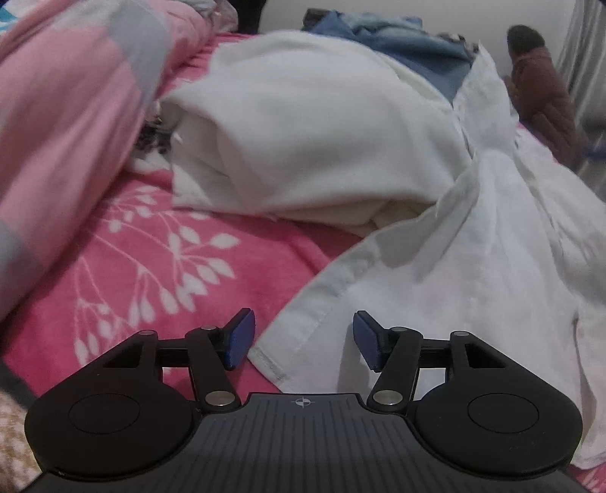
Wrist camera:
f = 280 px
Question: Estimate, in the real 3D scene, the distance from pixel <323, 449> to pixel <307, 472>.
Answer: about 0.6 centimeters

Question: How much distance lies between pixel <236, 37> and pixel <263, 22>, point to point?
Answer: about 62.7 centimeters

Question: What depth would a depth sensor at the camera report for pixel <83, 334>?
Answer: about 14.0 centimeters

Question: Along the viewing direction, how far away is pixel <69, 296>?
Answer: about 15.3 centimeters

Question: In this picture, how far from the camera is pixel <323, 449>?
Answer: about 4.4 centimeters

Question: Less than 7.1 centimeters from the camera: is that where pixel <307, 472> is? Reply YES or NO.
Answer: YES

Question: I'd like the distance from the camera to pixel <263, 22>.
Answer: about 108.5 centimeters

